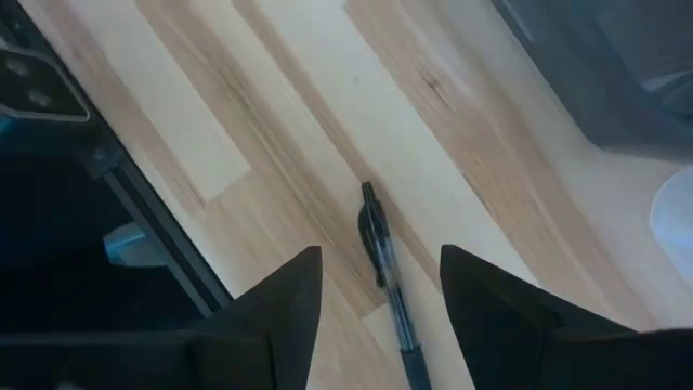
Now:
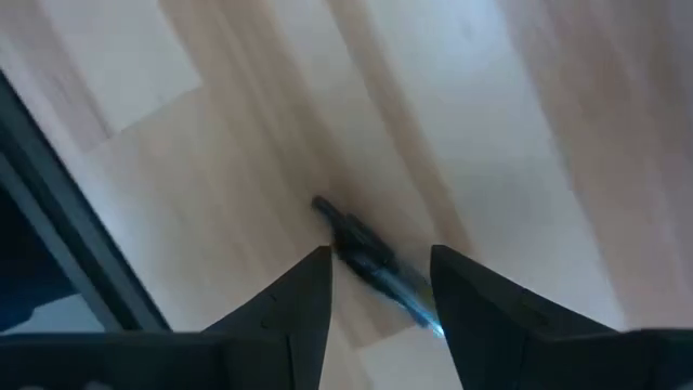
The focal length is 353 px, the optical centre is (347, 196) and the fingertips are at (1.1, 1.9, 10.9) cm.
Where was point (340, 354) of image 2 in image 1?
[352, 322]
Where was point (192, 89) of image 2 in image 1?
[246, 171]
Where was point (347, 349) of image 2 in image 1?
[355, 317]
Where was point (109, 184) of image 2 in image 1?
[206, 234]
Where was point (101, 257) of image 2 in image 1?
[205, 279]
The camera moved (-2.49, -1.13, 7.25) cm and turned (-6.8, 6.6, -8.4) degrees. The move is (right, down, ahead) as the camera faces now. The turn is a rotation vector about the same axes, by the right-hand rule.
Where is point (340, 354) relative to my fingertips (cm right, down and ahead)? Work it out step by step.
Match in image 1: (352, 322)
Lens distortion: small
With the camera's turn undone = (352, 322) rotated by (6.8, -6.6, 8.4) degrees = (297, 274)
Parallax in y = 274 - 354 = -80 px
Pixels from centre = 274 - 196 = 78 px
Depth = (focal length · move down - pixels from centre · move ahead) / parallax = (353 · (-1.13) - 78 · 7.25) / (-80) = (-398.89 - 565.5) / (-80) = -964.39 / (-80) = 12.1 cm
Right of the camera = (x - centre x) · depth / focal length = (340 - 347) · 12.1 / 353 = -0.2 cm
Down from the camera = (y - centre y) · depth / focal length = (354 - 196) · 12.1 / 353 = 5.4 cm
From the fingertips = (right, down, depth) - fingertips = (-0.2, 5.4, 12.1) - (1.1, 1.9, 10.9) = (-1.3, 3.5, 1.2) cm
If I closed now, would that point be between the fingertips? no
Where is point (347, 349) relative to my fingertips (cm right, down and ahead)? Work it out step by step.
Match in image 1: (355, 317)
Lens distortion: small
With the camera's turn undone = (355, 317) rotated by (6.8, -6.6, 8.4) degrees = (300, 269)
Parallax in y = 269 - 349 = -80 px
Pixels from centre = 269 - 196 = 73 px
Depth = (focal length · move down - pixels from centre · move ahead) / parallax = (353 · (-1.13) - 73 · 7.25) / (-80) = (-398.89 - 529.25) / (-80) = -928.14 / (-80) = 11.6 cm
Right of the camera = (x - centre x) · depth / focal length = (347 - 347) · 11.6 / 353 = 0.0 cm
Down from the camera = (y - centre y) · depth / focal length = (349 - 196) · 11.6 / 353 = 5.0 cm
From the fingertips = (right, down, depth) - fingertips = (0.0, 5.0, 11.6) - (1.1, 1.9, 10.9) = (-1.1, 3.1, 0.7) cm
If I closed now, would that point be between the fingertips? no
